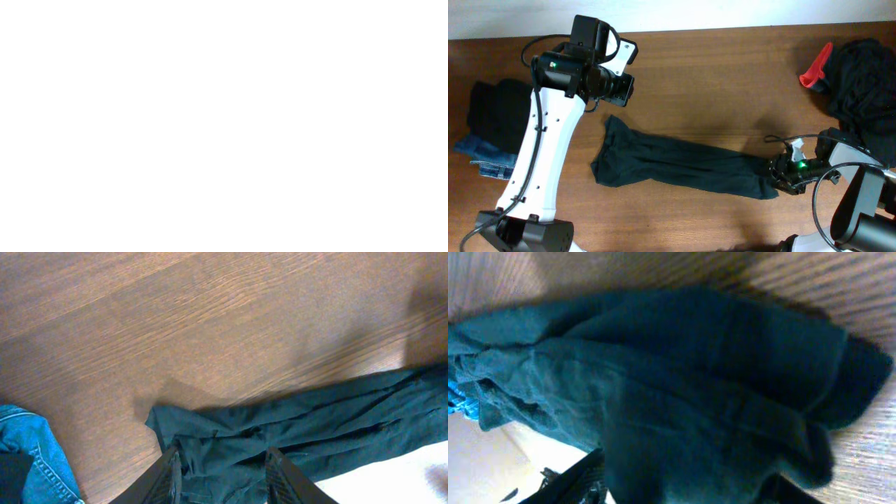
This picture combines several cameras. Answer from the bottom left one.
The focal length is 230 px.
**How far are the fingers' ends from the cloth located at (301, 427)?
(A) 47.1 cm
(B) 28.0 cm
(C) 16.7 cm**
B

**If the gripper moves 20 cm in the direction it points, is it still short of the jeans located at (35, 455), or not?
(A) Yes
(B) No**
B

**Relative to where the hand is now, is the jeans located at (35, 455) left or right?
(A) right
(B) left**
B

